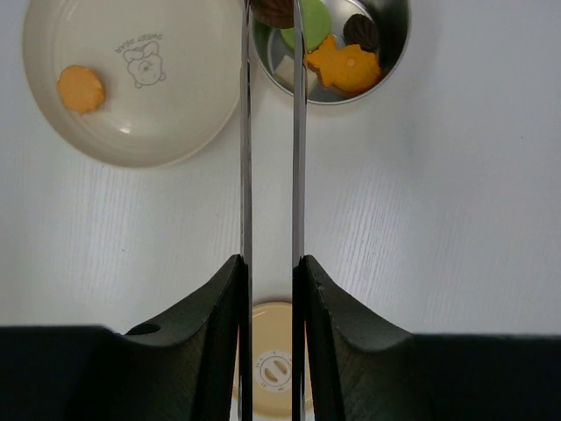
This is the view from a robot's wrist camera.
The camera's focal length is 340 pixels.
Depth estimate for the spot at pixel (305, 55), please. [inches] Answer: 11.7in
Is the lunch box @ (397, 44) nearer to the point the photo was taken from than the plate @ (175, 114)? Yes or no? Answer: yes
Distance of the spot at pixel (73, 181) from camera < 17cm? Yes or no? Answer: no
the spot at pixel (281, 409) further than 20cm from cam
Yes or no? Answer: yes
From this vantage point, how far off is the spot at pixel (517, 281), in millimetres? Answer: 324mm
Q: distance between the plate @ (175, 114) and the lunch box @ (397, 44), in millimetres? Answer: 197mm
